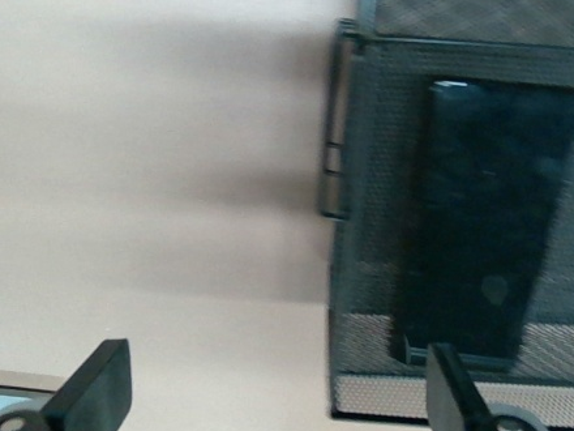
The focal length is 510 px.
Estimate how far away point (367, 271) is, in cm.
28.6
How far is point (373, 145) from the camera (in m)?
0.25
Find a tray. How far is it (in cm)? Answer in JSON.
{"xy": [347, 246], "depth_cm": 25.9}
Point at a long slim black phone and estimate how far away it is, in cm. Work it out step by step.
Location: (491, 226)
Edge pixels: (418, 201), (550, 234)
Span in the image = √((550 - 418)² + (234 - 201)²) = 136 px
Physical span ≈ 6.8 cm
Depth = focal length · physical span / span in the image = 510 · 6.8 / 136 = 25.5 cm
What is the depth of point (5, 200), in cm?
39.2
